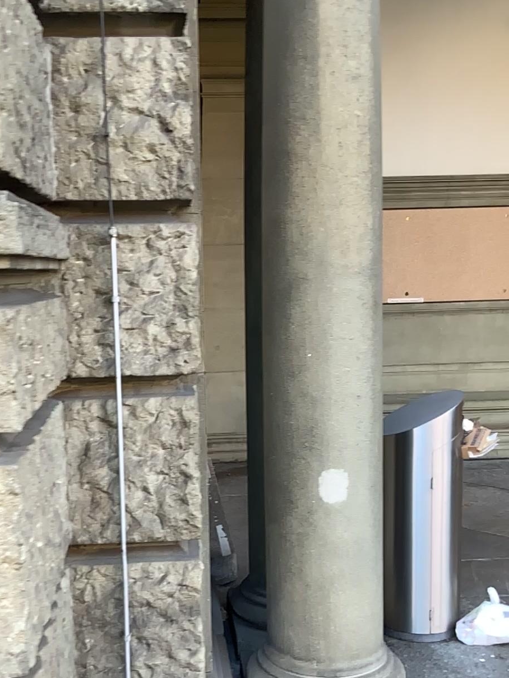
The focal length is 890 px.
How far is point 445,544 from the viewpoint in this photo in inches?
150

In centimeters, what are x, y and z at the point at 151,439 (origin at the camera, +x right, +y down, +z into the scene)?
(-30, 30, 261)

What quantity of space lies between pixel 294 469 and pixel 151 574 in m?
0.61

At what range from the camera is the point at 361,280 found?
2923 mm

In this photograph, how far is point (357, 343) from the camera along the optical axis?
294cm

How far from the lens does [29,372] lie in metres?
1.76

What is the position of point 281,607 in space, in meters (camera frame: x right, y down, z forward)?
(0.09, 0.92, 3.02)

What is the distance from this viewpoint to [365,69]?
2.91 metres

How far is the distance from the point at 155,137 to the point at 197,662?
5.17 feet

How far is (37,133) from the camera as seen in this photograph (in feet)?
7.71

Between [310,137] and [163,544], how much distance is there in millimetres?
1350

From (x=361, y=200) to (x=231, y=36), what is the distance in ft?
3.99

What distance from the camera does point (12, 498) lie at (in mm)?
1767

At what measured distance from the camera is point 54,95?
7.95ft

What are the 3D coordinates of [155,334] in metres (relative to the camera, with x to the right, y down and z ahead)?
(-0.29, -0.01, 2.61)

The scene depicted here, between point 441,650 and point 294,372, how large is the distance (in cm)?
152

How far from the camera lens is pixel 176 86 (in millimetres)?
2544

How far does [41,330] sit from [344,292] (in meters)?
1.30
